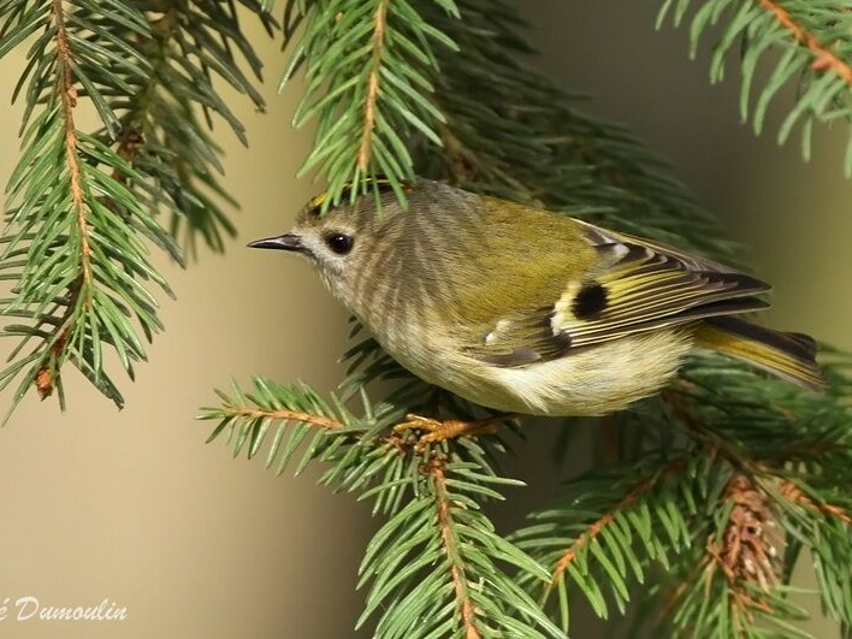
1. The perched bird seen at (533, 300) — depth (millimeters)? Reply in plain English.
The estimated depth of the perched bird seen at (533, 300) from the camera is 239 millimeters.
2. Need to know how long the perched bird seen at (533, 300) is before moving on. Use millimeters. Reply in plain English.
In real life, the perched bird seen at (533, 300) is about 85 millimeters long.
